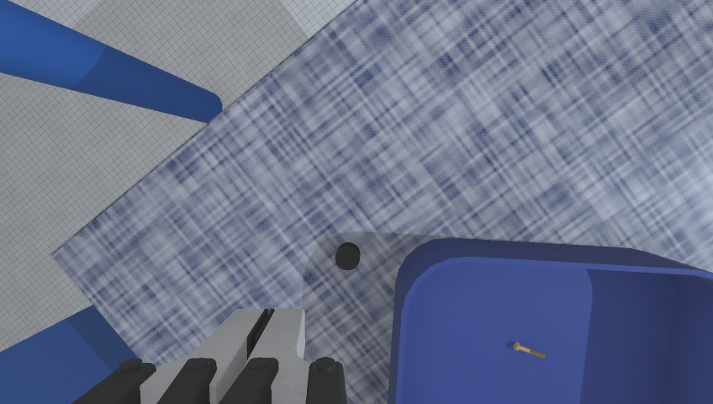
farthest of the bin located at [552, 317] and the surface at [74, 198]: The surface at [74, 198].
the surface at [599, 288] camera range: 25.3 centimeters.
lens-to-bolt located at [527, 350] distance: 25.5 centimeters.
